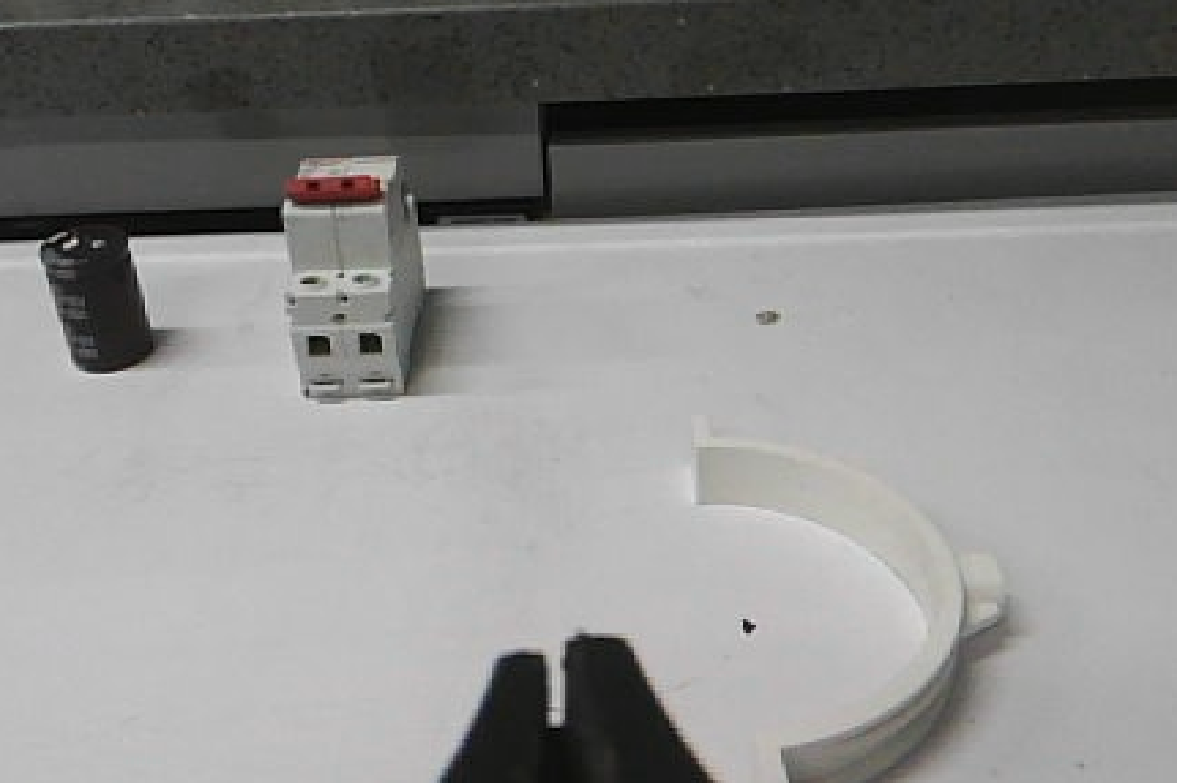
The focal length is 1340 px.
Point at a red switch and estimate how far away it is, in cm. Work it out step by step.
Pixel: (348, 282)
Endpoints: (350, 156), (358, 396)
Span in the image = √((358 − 350)² + (396 − 156)²) = 240 px
Physical span ≈ 8.3 cm
Distance from the camera = focal length × physical span / span in the image = 1340 × 8.3 / 240 = 46.3 cm
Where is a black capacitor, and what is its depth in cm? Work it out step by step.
Pixel: (99, 296)
Endpoints: (78, 228), (115, 370)
Span in the image = √((115 − 78)² + (370 − 228)²) = 147 px
Physical span ≈ 5.3 cm
Distance from the camera = focal length × physical span / span in the image = 1340 × 5.3 / 147 = 48.3 cm
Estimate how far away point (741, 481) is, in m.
0.401
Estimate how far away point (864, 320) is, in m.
0.494
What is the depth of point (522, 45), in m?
0.519
